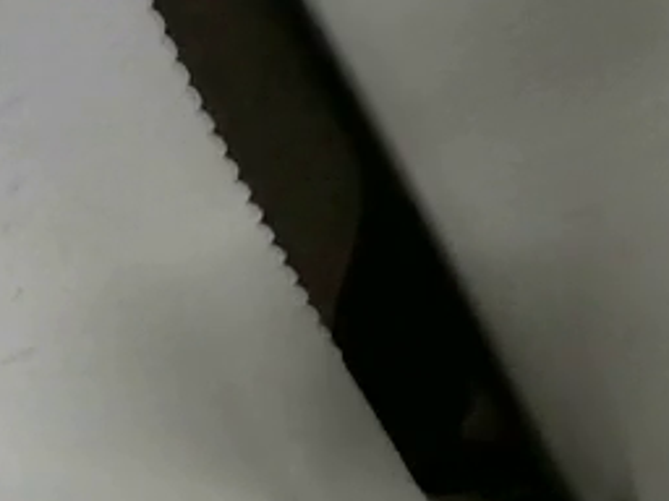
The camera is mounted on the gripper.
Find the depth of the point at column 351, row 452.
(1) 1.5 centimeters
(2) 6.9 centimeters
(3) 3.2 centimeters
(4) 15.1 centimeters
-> 4
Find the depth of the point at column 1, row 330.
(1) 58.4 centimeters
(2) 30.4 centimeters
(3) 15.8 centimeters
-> 3
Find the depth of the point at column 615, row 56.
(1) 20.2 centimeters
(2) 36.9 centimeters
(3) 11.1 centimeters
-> 3
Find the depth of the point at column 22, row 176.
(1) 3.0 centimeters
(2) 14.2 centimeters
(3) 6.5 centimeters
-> 2
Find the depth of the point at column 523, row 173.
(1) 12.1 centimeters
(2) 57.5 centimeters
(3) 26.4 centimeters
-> 1
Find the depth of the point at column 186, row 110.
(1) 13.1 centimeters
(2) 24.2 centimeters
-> 1
